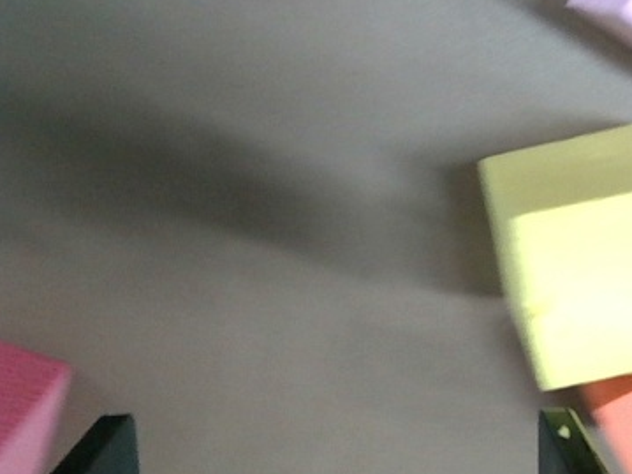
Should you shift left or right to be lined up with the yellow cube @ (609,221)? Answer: right
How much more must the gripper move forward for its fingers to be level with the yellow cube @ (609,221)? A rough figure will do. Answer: 0.04 m
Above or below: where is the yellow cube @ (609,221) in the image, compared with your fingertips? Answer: above
